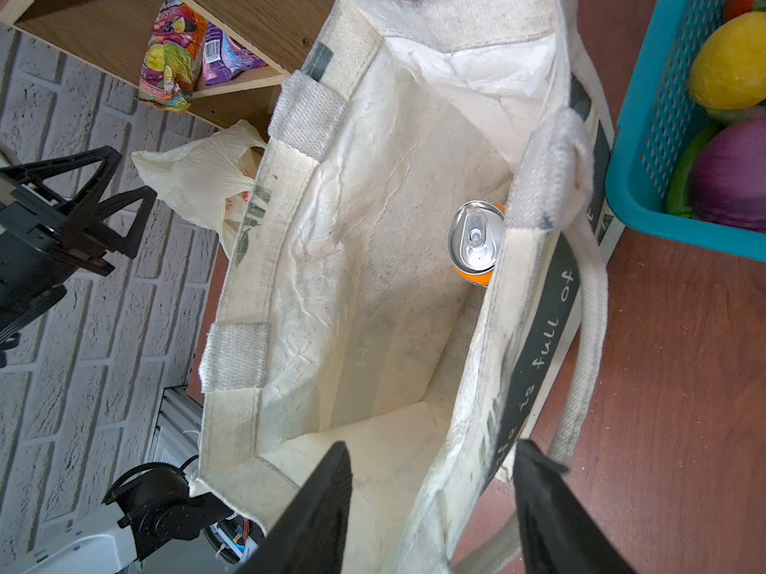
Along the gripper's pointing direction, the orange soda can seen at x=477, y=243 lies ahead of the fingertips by 190 millimetres.
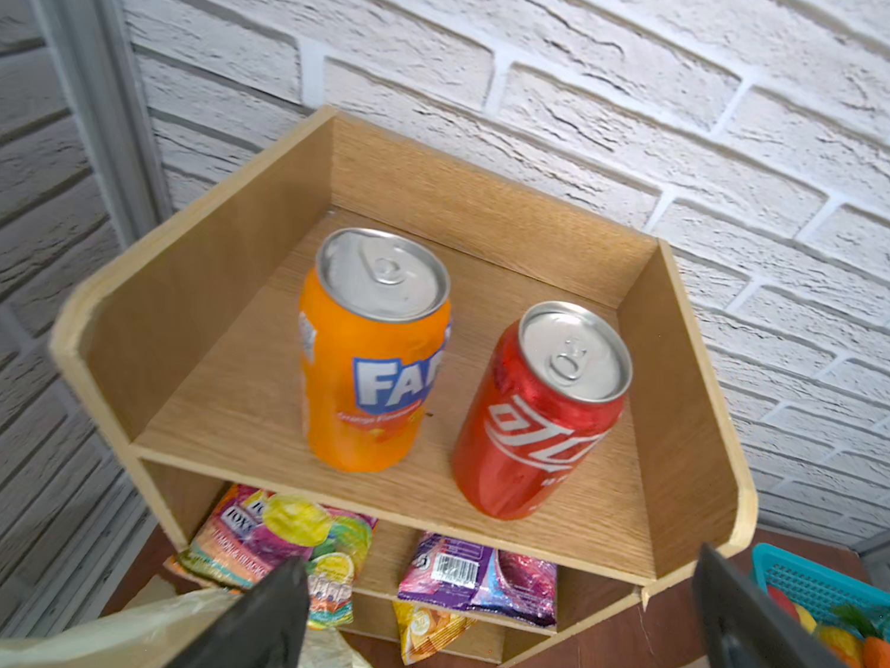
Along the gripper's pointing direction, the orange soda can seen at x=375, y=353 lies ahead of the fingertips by 80 millimetres.
